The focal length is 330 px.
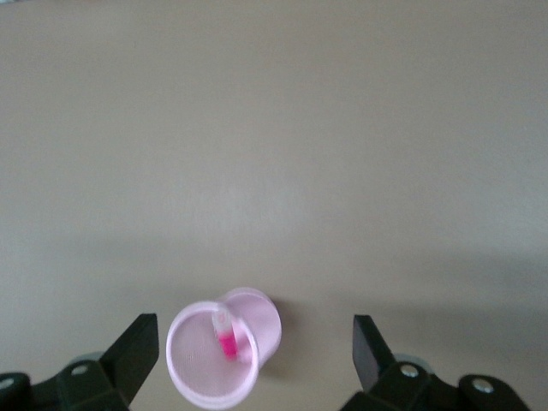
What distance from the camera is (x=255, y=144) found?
15.76 inches

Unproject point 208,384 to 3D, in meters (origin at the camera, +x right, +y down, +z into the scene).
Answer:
(-0.065, 0.167, 0.314)

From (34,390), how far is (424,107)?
1.251 feet

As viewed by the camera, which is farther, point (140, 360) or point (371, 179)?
point (371, 179)

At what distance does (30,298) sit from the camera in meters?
0.473

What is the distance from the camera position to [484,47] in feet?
1.123

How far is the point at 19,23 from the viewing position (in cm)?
50.8

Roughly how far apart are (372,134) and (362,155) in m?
0.025

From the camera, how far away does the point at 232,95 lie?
0.412 metres

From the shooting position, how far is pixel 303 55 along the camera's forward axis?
39.1 centimetres

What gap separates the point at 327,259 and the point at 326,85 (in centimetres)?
20.0

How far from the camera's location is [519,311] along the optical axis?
32.2cm

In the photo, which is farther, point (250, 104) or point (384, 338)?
point (250, 104)

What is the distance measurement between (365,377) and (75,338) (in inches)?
18.06

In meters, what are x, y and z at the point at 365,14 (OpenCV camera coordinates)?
(0.101, -0.223, 0.376)

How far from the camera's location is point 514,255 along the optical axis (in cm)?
32.6

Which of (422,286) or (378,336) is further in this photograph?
(422,286)

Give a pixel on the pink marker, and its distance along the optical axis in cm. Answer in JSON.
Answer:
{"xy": [226, 333], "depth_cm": 34.2}
